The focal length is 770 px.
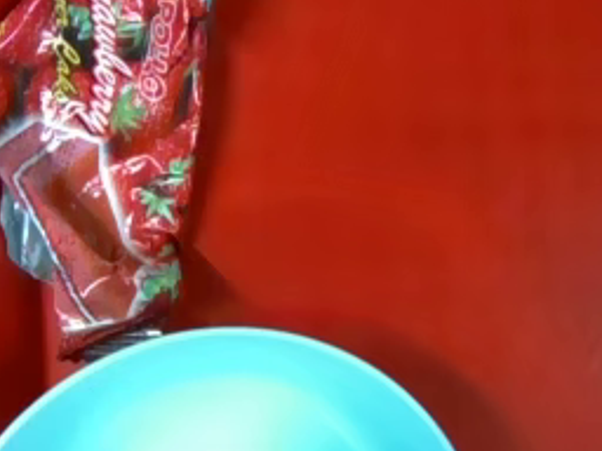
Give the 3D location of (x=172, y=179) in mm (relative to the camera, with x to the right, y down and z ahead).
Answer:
(-33, -12, 214)

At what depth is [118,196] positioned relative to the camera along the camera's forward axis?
0.211 m

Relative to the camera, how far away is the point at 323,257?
0.745ft

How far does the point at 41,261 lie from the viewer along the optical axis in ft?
0.664

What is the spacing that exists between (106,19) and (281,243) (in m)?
0.074

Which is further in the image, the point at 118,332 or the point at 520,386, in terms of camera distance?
the point at 520,386

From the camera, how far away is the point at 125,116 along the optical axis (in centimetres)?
21.5

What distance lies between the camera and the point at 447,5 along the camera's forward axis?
243 mm

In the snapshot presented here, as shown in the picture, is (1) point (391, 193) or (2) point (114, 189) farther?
(1) point (391, 193)

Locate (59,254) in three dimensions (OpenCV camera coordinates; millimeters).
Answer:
(-58, 8, 201)

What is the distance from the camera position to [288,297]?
224mm

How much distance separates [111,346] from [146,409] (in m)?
0.021

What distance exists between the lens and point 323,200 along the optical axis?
0.753 ft

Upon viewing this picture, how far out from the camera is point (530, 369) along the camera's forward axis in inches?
9.02

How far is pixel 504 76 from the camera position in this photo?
0.794ft

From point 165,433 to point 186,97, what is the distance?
0.090 metres

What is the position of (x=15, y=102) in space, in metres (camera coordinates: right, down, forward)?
(-0.070, -0.030, 0.209)

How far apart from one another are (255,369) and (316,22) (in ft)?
0.347

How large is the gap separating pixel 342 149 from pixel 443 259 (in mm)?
45

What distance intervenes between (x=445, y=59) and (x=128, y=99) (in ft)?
0.313

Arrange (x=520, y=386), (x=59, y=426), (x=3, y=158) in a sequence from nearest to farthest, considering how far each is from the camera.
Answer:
(x=59, y=426) → (x=3, y=158) → (x=520, y=386)

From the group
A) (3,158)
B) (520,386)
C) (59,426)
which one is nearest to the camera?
(59,426)

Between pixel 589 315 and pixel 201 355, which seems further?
pixel 589 315
